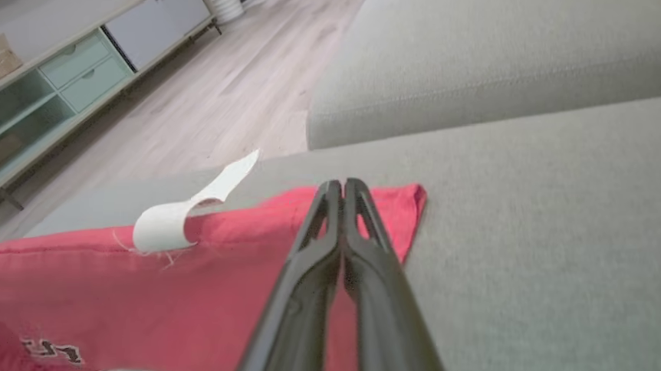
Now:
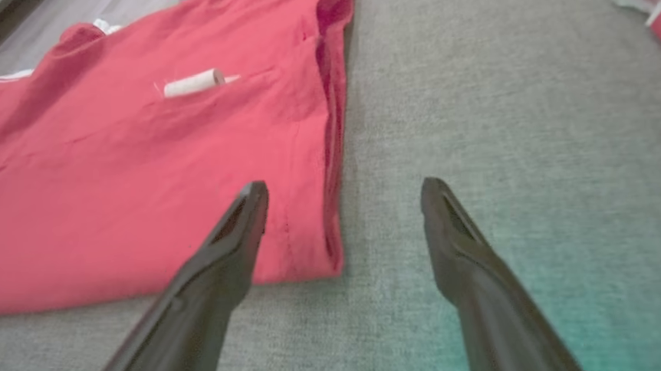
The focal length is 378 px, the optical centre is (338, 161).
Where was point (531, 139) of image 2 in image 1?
[629, 363]
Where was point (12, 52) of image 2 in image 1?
[141, 118]
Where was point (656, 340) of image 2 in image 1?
out of view
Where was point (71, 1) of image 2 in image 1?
[195, 80]
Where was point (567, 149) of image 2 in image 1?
out of view
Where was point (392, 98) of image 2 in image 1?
[517, 298]
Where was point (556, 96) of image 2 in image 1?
[650, 329]
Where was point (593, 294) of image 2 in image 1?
out of view
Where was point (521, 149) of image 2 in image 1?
out of view
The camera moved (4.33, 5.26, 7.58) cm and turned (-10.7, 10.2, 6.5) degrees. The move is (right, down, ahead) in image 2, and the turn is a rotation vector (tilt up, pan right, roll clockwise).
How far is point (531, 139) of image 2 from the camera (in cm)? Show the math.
Same point in image 1: (629, 363)
Lens distortion: too large to triangulate
Depth ≈ 12.8 cm
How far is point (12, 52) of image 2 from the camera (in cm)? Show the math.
Same point in image 1: (141, 118)
Lens distortion: too large to triangulate
Depth ≈ 172.3 cm
